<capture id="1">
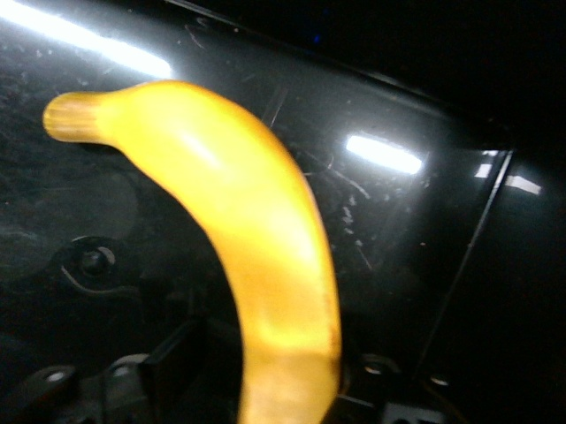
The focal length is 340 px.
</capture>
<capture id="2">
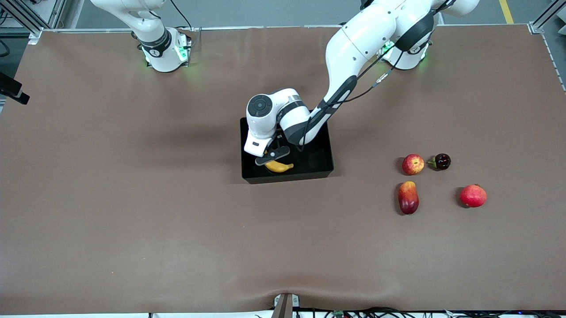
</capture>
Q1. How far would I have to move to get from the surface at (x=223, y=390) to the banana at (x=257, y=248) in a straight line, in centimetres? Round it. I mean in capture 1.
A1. 9 centimetres

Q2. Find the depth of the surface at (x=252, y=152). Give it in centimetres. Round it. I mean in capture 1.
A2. 10 centimetres

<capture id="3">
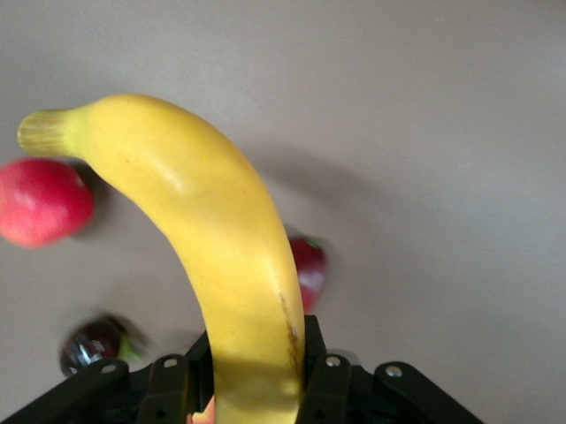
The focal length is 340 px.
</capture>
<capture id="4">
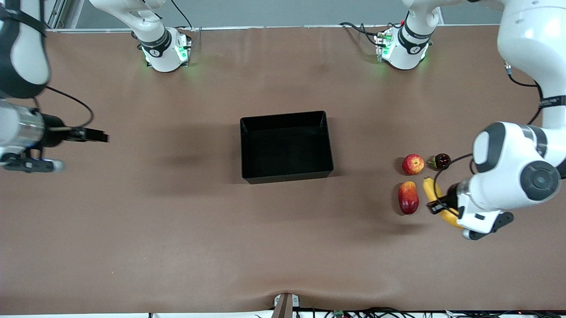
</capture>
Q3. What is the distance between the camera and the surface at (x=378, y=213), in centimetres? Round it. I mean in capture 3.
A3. 34 centimetres

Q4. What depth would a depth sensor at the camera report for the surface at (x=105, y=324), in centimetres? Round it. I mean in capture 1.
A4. 15 centimetres

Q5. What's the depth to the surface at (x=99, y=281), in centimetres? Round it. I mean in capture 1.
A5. 14 centimetres

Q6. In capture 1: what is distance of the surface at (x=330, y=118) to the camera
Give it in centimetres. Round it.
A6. 14 centimetres

